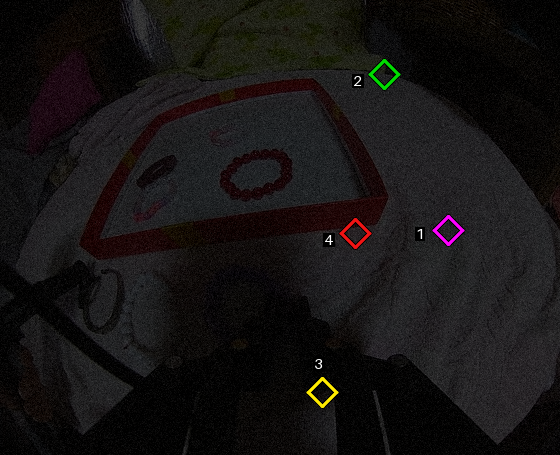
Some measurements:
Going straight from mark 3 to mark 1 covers 0.157 m.
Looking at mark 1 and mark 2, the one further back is mark 2.
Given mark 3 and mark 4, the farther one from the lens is mark 4.
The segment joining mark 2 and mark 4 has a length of 0.567 m.
